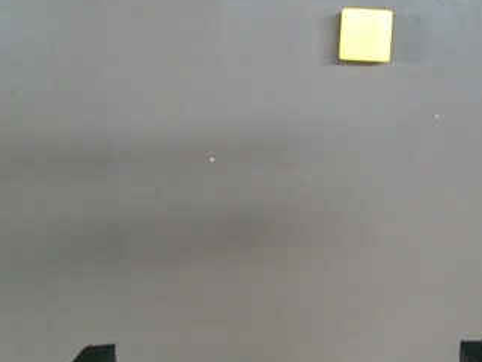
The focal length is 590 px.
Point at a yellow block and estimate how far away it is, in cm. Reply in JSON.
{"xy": [365, 26], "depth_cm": 58.3}
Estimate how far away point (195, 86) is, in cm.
62.0
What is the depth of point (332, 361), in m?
0.669
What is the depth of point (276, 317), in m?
0.660
